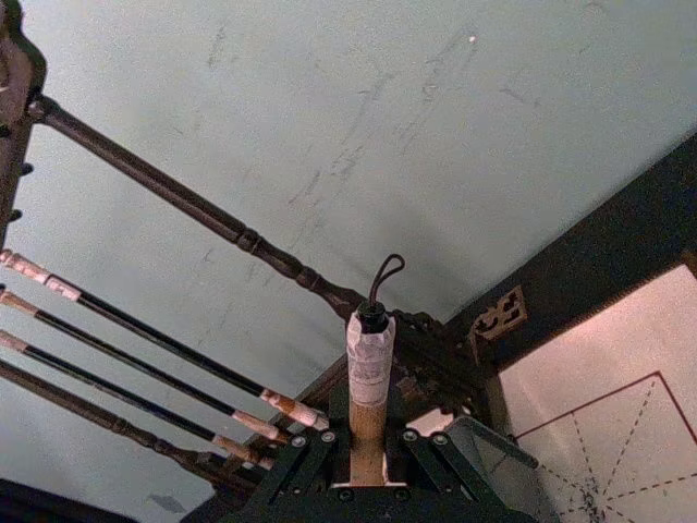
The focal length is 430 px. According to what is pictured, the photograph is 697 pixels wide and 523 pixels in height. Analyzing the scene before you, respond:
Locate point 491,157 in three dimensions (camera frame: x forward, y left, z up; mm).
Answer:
(313, -107, 77)

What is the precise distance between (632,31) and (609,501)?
0.861 ft

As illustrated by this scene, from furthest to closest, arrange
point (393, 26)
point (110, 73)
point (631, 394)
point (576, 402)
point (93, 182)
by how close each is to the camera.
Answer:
point (93, 182)
point (110, 73)
point (393, 26)
point (576, 402)
point (631, 394)

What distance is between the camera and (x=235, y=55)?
0.291m

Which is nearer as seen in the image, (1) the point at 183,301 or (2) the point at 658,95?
(2) the point at 658,95

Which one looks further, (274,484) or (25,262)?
(25,262)

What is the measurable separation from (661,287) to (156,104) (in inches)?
13.95

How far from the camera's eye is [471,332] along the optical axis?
333 millimetres

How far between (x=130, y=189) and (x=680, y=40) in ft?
1.344

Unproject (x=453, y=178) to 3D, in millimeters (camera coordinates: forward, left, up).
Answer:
(327, -82, 64)

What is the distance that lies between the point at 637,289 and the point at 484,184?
0.415ft

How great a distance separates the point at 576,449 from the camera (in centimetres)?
23.0

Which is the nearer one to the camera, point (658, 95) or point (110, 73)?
point (658, 95)

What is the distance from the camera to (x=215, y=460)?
39.0cm

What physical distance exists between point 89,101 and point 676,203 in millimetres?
413

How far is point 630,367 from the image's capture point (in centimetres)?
22.8

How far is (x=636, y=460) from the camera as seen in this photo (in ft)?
0.664

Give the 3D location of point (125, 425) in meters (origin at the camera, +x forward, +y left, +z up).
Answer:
(0.374, 0.194, -0.144)

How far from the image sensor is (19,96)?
208mm

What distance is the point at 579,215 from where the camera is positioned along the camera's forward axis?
1.084ft

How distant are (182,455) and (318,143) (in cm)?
30.1

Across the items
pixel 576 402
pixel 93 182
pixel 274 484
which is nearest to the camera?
pixel 274 484

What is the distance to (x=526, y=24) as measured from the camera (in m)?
0.260
